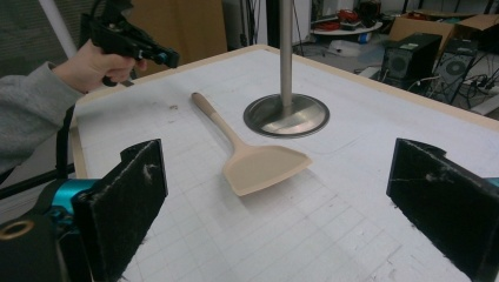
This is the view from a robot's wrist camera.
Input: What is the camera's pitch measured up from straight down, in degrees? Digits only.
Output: 54
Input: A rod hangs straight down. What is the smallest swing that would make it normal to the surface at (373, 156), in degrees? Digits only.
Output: 0
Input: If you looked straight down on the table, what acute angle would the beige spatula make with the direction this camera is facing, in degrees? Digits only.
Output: 25
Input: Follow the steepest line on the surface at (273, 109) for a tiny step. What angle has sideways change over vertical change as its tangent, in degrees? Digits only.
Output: 81
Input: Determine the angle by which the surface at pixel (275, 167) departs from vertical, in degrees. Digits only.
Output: 74
